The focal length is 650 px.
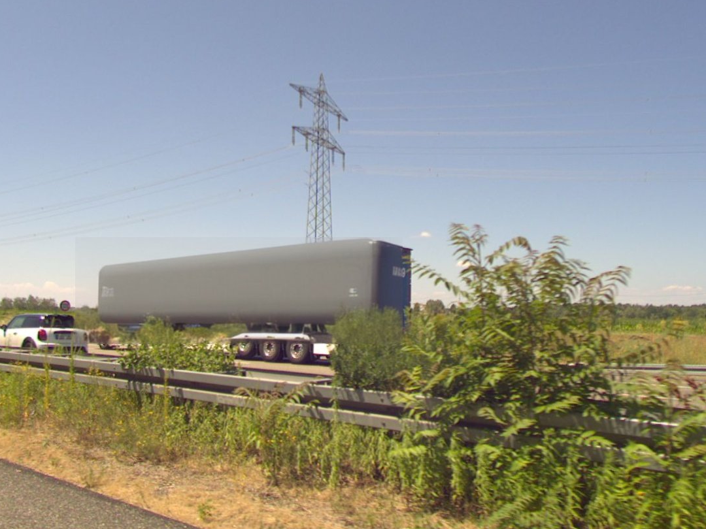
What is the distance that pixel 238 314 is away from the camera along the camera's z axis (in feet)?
77.8

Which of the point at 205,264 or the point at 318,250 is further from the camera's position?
the point at 205,264

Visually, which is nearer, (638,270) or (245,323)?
(638,270)

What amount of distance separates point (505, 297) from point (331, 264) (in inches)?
660

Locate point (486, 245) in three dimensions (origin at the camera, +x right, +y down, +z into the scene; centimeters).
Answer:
(96, -13, 479)

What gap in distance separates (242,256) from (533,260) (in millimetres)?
19671

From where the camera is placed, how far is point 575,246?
4.32 metres

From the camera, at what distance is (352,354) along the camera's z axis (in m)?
5.44

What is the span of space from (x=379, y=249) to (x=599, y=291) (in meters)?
15.3

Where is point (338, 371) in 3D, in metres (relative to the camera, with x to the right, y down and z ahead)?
(-0.13, 0.95, 5.88)

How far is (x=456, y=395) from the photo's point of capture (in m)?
12.6

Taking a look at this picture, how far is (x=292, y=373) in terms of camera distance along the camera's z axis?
22.8 ft

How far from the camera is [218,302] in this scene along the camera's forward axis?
2451 cm

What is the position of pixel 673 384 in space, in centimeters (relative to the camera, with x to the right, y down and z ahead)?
(203, 75, 425)

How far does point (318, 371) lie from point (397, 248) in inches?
526

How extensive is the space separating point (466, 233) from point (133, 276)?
25.4m

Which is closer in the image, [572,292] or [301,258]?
[572,292]

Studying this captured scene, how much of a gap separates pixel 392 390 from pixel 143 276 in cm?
1751

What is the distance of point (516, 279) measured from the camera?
5391 mm

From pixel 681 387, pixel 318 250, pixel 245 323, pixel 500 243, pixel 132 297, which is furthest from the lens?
pixel 132 297

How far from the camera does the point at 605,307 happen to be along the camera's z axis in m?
4.30

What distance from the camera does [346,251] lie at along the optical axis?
21.0 meters

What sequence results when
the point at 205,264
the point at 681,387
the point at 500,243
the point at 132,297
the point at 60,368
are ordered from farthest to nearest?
the point at 132,297 → the point at 205,264 → the point at 60,368 → the point at 500,243 → the point at 681,387
